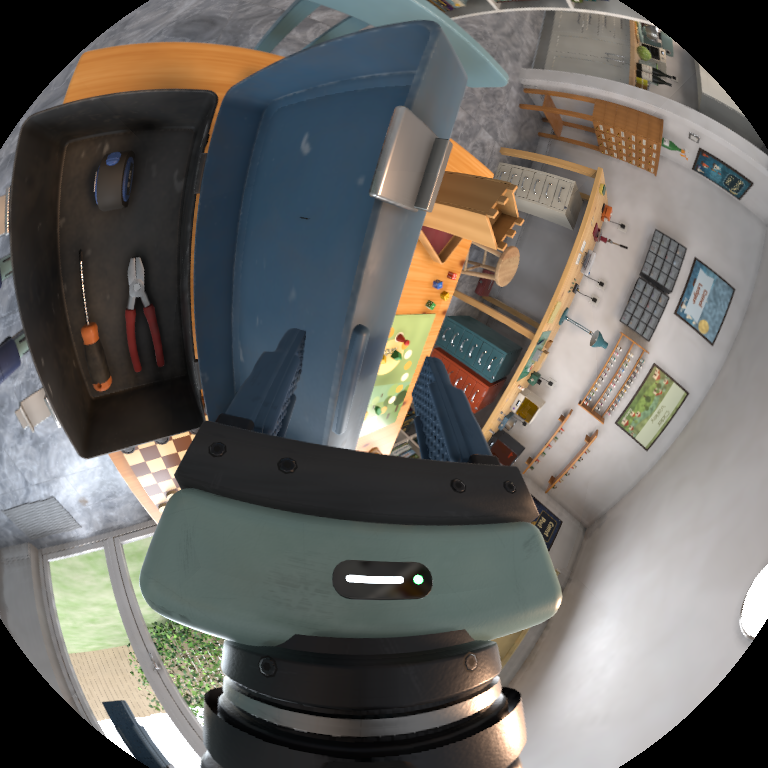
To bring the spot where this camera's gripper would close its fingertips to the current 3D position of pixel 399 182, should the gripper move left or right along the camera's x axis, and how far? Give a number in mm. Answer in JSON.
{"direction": "right", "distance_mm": 18}

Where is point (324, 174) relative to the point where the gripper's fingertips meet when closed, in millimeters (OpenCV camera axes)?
(-30, -139, -2)

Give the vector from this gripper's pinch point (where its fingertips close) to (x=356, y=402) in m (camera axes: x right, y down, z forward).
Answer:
(-0.005, 0.023, 0.019)

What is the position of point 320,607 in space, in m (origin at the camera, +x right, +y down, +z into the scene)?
(-0.011, 0.038, 0.034)

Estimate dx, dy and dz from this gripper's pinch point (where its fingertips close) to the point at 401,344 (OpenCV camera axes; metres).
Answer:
(0.059, -0.094, 0.567)

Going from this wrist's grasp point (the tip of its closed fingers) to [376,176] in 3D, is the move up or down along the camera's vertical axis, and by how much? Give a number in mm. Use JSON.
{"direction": "up", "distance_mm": 61}

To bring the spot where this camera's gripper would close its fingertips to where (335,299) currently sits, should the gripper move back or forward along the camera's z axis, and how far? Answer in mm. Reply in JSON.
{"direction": "forward", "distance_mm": 33}

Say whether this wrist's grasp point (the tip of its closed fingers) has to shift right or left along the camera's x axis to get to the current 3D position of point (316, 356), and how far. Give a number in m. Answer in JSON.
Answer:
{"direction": "left", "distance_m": 0.043}

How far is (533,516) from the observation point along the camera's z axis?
62 mm

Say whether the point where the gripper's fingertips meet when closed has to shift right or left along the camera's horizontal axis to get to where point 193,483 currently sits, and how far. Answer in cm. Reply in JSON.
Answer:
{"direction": "left", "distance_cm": 2.9}

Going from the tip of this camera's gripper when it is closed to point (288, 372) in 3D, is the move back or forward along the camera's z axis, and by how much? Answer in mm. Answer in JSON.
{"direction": "back", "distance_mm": 48}

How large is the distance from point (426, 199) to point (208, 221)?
217 millimetres

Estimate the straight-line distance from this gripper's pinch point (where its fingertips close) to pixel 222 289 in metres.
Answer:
0.20

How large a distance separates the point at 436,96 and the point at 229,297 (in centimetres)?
26.9

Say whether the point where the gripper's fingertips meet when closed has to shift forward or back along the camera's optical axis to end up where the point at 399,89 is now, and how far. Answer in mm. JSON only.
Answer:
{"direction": "back", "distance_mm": 55}

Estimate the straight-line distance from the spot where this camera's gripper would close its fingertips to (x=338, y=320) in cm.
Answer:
5.6

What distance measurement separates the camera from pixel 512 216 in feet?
1.26

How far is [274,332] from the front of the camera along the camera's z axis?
239mm

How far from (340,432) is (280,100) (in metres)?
0.29

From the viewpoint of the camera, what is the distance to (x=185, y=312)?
9.86 inches
